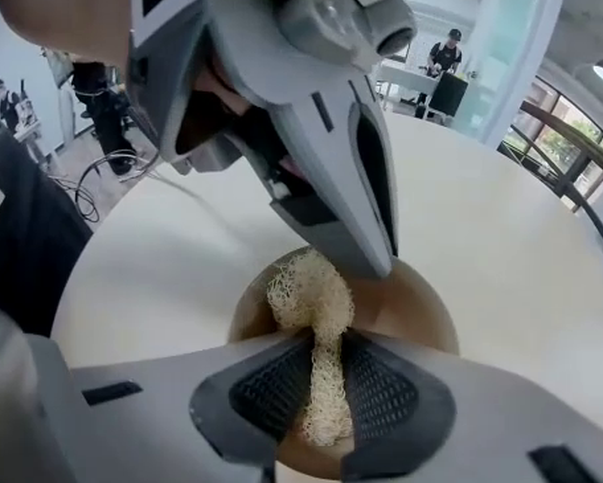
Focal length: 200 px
**Question:** Camera distance of the point at (x=475, y=319)? Tell me briefly.
**Answer:** About 130 millimetres.

**Question:** Need depth of the point at (x=308, y=170) from the camera. Tell me briefly.
**Answer:** About 60 millimetres.

**Question:** the camera and the point at (x=319, y=167) more than 26 millimetres apart? Return a boolean.
**Answer:** true

**Question:** Tell me if the point at (x=261, y=195) is nearer to the camera than 400 millimetres. Return a boolean.
**Answer:** true

**Question:** Which is further off, the point at (x=237, y=204) or the point at (x=318, y=344)? Tell me briefly.
**Answer:** That's the point at (x=237, y=204).

**Question:** i need the depth for the point at (x=372, y=183)
Tell me briefly.
**Answer:** Its depth is about 105 millimetres.

